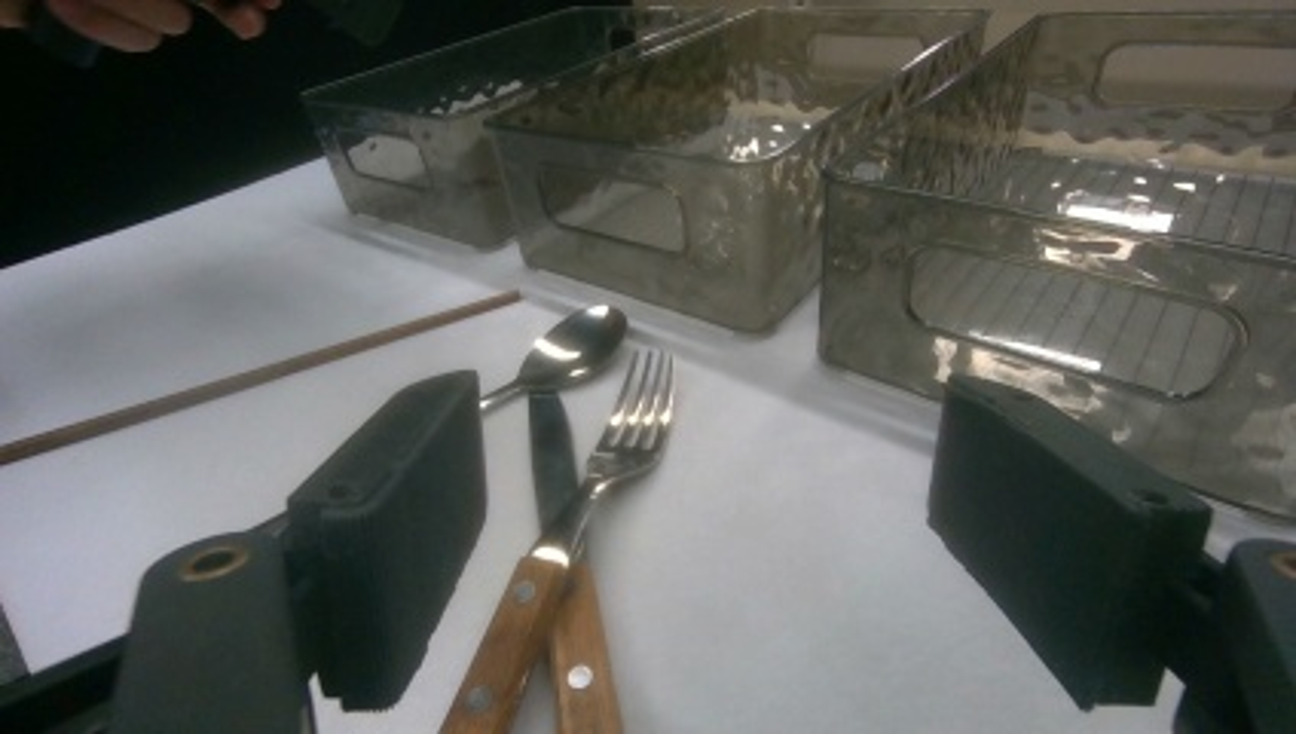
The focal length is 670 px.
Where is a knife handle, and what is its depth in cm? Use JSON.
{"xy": [579, 637], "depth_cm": 16.6}
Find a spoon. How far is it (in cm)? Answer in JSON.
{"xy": [573, 350], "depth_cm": 27.8}
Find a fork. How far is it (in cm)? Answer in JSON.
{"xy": [628, 451], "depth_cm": 23.2}
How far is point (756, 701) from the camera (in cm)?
16.1
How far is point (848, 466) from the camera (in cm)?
21.9
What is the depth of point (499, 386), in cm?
27.6
